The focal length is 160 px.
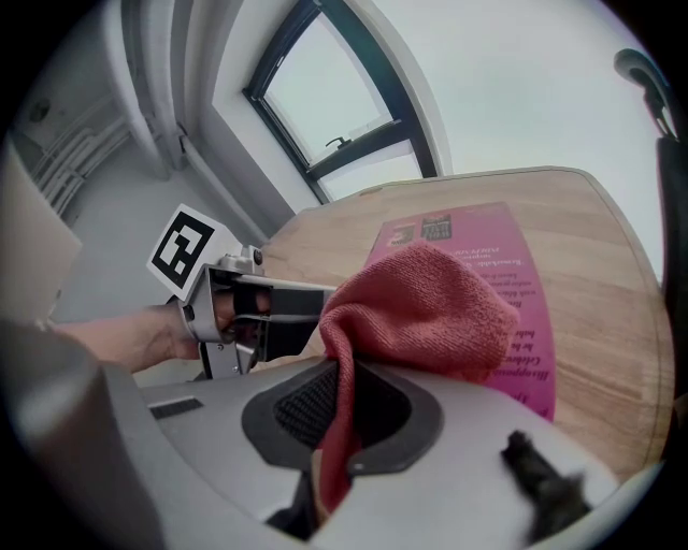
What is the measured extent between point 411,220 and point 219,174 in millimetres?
1939

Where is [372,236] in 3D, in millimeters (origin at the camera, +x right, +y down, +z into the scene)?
(57, -83, 353)

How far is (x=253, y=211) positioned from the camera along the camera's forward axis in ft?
4.935

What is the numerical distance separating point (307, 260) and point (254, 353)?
33.9cm

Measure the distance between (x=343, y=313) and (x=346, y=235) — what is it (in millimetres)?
352

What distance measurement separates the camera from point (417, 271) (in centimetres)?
9.3

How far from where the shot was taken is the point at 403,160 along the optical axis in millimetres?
753

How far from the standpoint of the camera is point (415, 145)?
1.953ft

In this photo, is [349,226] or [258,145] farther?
[258,145]

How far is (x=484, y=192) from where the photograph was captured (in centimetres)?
25.8

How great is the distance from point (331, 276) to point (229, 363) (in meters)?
0.243

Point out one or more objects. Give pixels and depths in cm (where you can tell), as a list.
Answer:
- cloth (420,313): 9.0 cm
- book (505,269)

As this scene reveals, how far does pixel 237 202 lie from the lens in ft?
4.506

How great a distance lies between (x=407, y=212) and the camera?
0.351 metres

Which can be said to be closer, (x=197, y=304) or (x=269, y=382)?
(x=269, y=382)

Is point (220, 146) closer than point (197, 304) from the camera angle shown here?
No

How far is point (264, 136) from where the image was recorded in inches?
35.90

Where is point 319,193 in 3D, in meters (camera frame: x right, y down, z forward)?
(-0.232, -0.680, 1.283)
